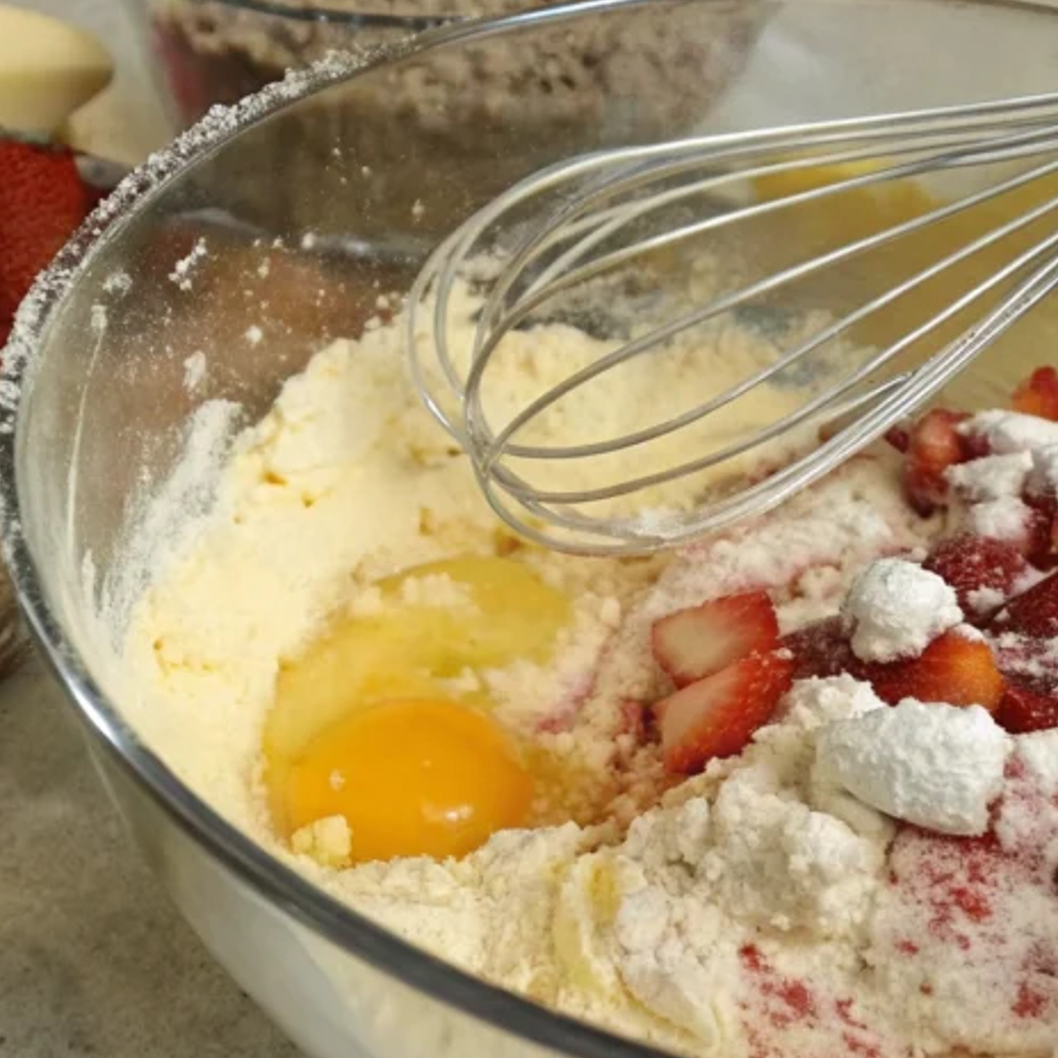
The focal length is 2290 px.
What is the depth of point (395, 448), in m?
0.422
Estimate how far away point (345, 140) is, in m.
0.407
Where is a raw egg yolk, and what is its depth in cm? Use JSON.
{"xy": [411, 778], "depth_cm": 37.6}
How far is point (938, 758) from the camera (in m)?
0.317
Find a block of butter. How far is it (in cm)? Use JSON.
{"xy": [1, 62], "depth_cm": 54.2}
